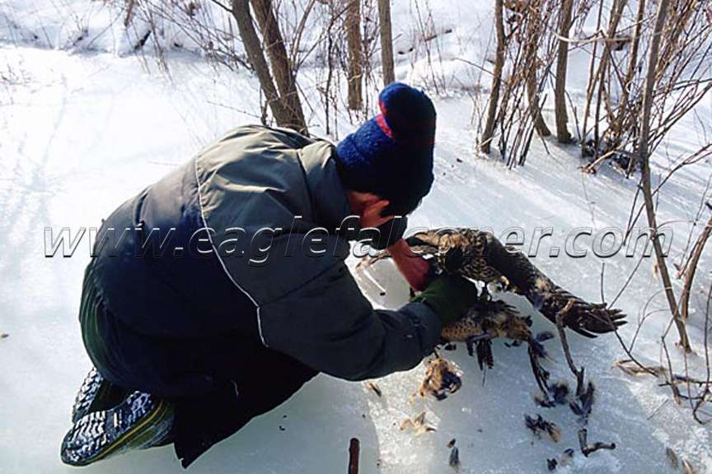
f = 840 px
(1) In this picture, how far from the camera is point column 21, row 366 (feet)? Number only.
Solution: 7.6
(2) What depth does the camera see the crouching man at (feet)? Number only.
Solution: 5.9
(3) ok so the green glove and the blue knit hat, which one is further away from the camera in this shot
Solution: green glove
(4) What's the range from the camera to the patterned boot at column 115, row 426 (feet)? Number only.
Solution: 6.4
